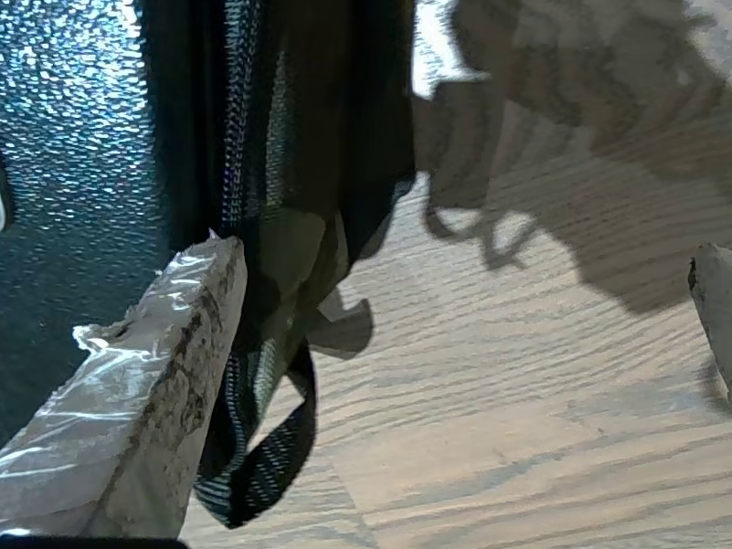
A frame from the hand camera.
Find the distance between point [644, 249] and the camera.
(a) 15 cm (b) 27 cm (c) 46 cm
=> b
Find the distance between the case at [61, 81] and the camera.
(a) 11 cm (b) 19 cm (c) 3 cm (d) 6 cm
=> a
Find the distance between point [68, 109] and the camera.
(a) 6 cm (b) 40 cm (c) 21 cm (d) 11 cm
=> d
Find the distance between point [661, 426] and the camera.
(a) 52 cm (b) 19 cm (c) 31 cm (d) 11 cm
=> c
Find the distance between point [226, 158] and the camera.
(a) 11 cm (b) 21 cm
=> a
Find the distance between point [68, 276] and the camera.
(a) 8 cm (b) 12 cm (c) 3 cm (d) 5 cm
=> b
